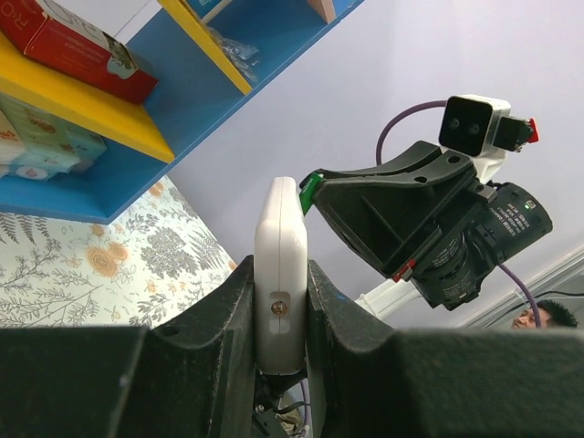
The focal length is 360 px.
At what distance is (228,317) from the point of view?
0.277 ft

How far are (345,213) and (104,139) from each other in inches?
16.43

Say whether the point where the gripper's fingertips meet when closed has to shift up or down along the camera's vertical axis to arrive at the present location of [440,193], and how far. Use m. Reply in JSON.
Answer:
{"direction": "up", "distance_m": 0.038}

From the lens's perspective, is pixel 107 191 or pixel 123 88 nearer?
pixel 123 88

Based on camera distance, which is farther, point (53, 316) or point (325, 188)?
point (53, 316)

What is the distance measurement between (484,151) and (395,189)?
0.092 m

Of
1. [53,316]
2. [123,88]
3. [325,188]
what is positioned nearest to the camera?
[325,188]

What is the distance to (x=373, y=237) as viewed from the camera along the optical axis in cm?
24.4

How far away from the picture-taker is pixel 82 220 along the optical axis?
458mm

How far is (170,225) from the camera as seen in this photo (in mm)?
661

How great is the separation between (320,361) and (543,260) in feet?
2.951

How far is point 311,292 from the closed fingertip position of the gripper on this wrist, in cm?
4.6

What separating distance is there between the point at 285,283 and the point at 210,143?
30.64 inches

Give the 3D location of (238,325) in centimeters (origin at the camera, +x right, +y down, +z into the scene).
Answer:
(-1.0, 2.3, 8.1)

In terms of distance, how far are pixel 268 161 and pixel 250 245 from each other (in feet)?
0.670

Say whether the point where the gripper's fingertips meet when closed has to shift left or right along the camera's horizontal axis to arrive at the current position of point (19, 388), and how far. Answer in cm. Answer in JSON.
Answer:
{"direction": "left", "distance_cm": 2.1}

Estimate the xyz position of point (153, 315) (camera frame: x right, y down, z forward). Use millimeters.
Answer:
(-169, 120, 460)

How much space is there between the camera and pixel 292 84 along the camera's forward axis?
2.619 feet

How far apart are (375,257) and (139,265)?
373 millimetres

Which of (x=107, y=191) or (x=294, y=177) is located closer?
(x=107, y=191)

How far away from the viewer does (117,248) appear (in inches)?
19.17

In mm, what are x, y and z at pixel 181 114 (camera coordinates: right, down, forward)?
(-136, -142, 470)

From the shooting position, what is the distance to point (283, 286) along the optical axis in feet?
0.352

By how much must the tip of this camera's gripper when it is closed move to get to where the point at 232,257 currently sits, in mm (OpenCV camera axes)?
(-125, 67, 713)

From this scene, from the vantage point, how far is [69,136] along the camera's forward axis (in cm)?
43.3

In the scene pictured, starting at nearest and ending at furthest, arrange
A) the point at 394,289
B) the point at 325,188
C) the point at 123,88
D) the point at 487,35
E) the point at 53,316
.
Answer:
the point at 325,188, the point at 53,316, the point at 123,88, the point at 394,289, the point at 487,35

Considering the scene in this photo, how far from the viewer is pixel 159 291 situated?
1.649 feet
